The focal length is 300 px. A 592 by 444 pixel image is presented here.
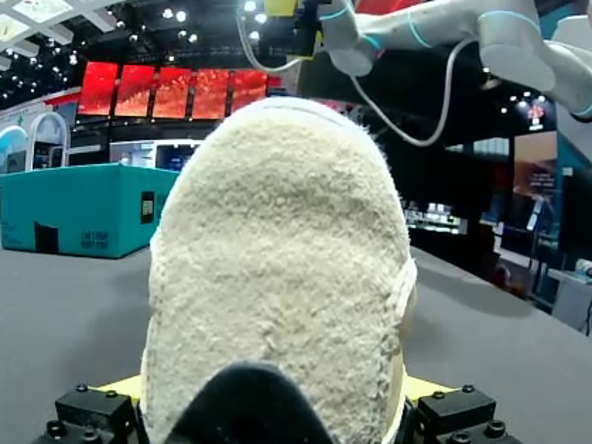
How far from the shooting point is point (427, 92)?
7.333 ft

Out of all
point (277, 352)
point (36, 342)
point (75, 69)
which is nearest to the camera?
point (277, 352)

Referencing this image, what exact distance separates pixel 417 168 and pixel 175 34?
4770 mm

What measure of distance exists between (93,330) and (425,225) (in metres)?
2.834

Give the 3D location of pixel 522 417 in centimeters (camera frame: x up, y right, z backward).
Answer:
(-10.7, 13.7, -10.9)

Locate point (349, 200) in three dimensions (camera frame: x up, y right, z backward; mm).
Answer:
(6, 13, -73)

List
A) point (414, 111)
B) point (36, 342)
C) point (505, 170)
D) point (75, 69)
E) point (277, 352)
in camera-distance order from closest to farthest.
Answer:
point (277, 352), point (36, 342), point (414, 111), point (505, 170), point (75, 69)

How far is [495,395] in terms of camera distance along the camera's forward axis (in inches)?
5.33

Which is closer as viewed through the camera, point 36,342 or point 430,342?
point 36,342

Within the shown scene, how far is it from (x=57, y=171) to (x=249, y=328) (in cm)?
48.1

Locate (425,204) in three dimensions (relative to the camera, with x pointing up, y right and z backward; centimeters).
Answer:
(20.2, 125.0, -270.6)

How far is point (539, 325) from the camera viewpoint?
0.249 metres

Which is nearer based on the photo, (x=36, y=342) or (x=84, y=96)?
(x=36, y=342)

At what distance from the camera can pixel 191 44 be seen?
14.894 ft

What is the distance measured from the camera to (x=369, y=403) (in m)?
0.056

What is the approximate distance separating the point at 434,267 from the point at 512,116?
337.1cm

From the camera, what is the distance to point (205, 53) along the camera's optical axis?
466.0 centimetres

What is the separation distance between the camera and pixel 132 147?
4.530m

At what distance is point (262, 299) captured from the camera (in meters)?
0.064

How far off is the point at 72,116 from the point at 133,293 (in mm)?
6038

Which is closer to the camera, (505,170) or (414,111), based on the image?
(414,111)

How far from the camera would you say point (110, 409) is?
0.188 feet
